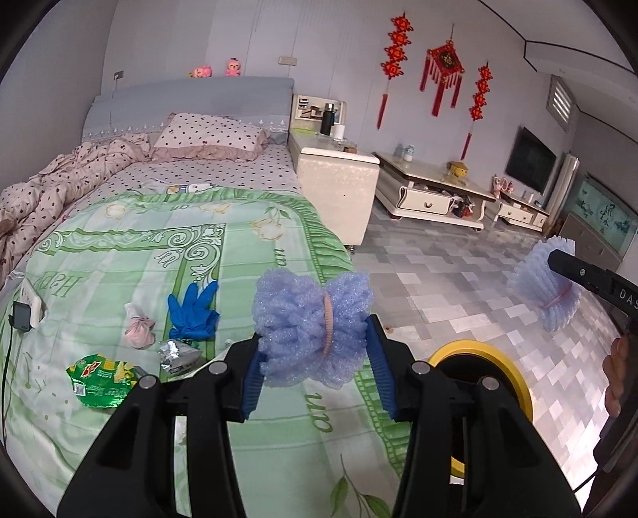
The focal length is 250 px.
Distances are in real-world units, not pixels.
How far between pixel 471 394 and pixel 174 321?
0.434 metres

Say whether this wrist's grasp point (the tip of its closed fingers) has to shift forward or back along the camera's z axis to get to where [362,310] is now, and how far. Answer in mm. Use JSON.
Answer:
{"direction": "back", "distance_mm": 18}

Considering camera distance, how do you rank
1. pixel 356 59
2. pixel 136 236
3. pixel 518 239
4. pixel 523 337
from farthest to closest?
pixel 518 239, pixel 356 59, pixel 523 337, pixel 136 236

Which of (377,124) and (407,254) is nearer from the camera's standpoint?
(407,254)

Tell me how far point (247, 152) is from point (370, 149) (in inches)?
56.96

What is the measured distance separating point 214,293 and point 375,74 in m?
2.422

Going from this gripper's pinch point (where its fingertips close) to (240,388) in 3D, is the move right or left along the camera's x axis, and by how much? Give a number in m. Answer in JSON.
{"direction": "left", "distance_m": 0.026}

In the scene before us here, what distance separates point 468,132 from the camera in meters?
2.312

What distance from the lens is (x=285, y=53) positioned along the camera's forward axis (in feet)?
5.230

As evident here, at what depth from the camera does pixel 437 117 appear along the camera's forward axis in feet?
7.140

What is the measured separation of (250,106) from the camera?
159.8 cm

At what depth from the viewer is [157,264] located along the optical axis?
488 millimetres

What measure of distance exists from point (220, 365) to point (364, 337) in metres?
0.063

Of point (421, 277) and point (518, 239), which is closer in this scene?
point (421, 277)

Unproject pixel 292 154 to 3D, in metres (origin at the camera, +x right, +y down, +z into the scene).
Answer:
(-0.179, -0.661, 1.453)

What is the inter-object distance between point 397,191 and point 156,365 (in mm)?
2082

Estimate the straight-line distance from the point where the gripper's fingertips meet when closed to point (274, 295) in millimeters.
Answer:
33

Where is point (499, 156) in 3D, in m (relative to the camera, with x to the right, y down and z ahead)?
(2.560, -1.457, 2.574)

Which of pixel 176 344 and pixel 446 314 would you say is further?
pixel 446 314

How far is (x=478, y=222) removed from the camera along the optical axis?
2315mm

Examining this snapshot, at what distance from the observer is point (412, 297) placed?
131.4 cm

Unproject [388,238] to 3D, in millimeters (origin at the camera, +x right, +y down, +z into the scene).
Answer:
(516, -152, 1804)

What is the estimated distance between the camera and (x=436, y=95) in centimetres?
201.1

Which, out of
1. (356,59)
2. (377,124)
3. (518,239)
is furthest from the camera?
(518,239)

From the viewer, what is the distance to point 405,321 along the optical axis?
115.0 centimetres

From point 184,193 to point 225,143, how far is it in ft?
2.214

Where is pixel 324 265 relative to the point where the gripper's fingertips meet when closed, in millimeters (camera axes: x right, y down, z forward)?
(10, -19, 424)
